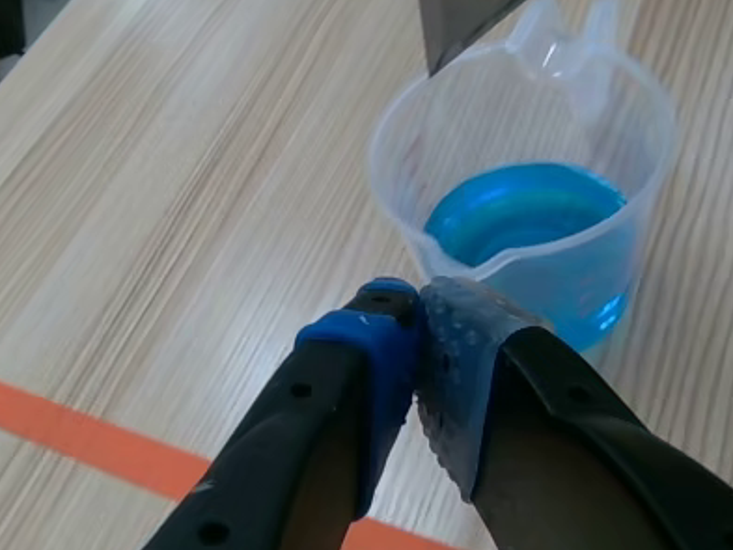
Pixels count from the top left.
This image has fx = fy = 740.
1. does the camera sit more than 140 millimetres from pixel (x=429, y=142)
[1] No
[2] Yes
2
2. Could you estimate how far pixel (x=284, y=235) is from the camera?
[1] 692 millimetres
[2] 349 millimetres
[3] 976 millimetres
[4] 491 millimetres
2
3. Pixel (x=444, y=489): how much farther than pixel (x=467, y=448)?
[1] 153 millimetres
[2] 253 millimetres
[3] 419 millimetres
1
